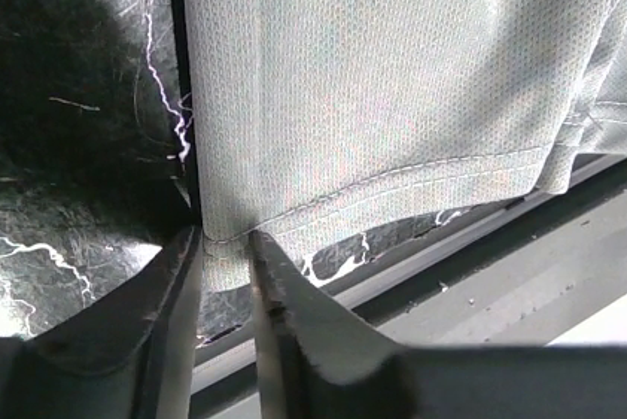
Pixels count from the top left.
[request] Side offset from my fingertips to the grey cloth at pixel <443, 0>?
[reply] right by 52 mm
[request] Measured only along the gripper's pointing direction, how far away from the fingertips is the grey cloth at pixel <443, 0>?
[reply] about 37 mm
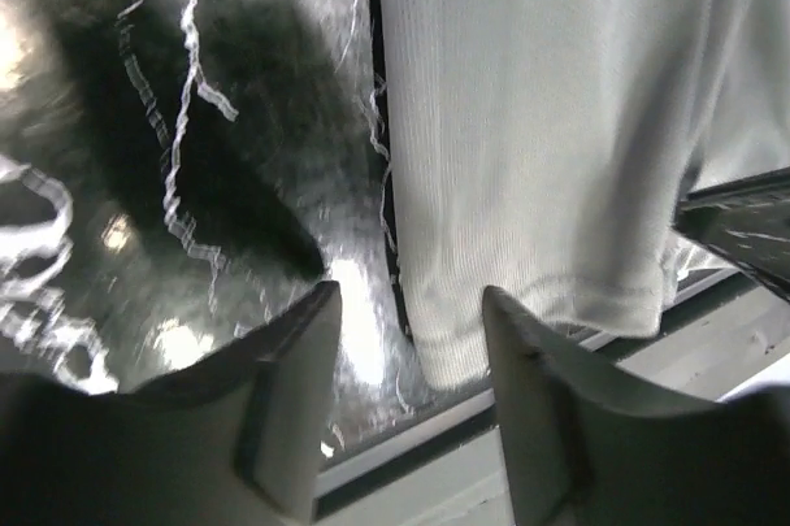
[request] Side offset from my fingertips to the grey cloth at pixel <581, 61>?
[reply] right by 50 mm
[request] Measured only along the gripper's pointing direction, how far away from the fingertips is the grey cloth at pixel <581, 61>?
[reply] about 54 mm
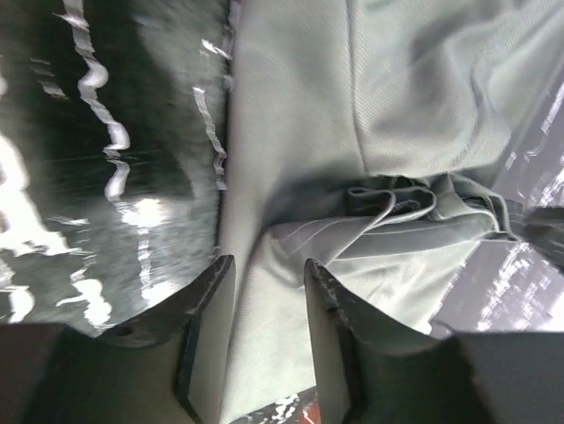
[request] Side offset from my fingertips to the grey cloth at pixel <382, 101>?
[reply] right by 53 mm
[request] Measured only along the gripper's pointing direction, how far away from the fingertips is the grey cloth at pixel <382, 101>?
[reply] about 73 mm
